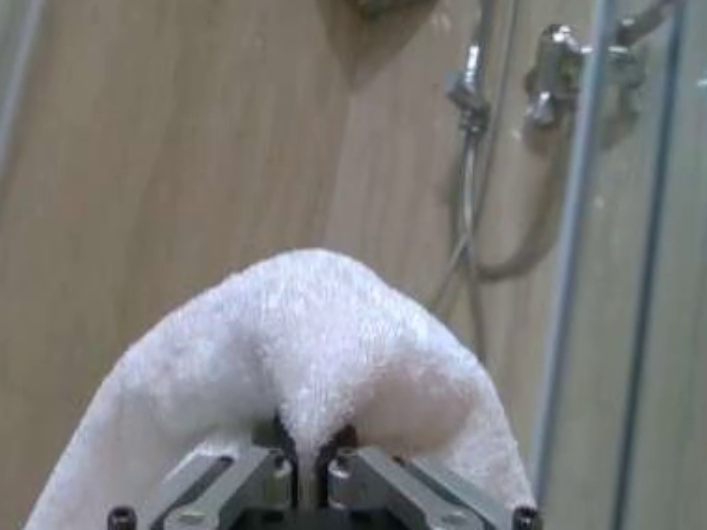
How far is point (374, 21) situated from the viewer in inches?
40.99

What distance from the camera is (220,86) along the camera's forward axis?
0.85m

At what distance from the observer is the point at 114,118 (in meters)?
0.72

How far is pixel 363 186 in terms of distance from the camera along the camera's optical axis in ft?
3.22

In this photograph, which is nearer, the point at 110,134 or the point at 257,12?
the point at 110,134

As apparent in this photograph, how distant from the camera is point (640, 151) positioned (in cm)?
73.6

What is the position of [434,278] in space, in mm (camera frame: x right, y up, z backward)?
(109, -11, -862)

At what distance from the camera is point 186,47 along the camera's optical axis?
808 millimetres

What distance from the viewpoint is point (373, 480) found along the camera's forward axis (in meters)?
0.17

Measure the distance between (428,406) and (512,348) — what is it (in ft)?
1.91

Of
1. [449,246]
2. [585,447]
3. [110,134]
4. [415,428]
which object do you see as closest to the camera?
[415,428]

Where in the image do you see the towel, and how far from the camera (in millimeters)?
(293, 365), 217 millimeters

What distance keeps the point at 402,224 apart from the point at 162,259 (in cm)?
35.8

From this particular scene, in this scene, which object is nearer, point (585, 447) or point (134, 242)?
point (585, 447)

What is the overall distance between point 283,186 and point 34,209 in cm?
39.0

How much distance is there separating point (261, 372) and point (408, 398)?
2.16 inches

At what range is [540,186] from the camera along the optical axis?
79.1cm

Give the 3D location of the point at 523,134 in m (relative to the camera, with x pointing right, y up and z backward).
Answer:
(0.218, 0.130, -0.819)

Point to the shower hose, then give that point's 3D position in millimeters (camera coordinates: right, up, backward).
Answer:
(471, 181), at (158, 88, -850)
